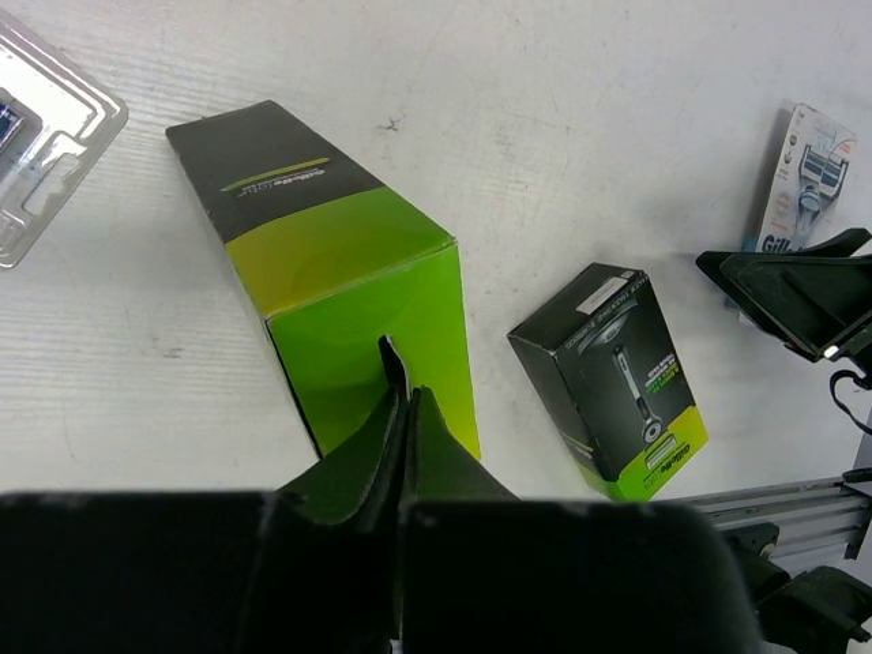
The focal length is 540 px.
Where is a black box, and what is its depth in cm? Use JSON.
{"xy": [341, 259], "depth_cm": 13.6}
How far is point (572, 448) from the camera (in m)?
0.445
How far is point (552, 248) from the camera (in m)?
0.406
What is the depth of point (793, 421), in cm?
61.2
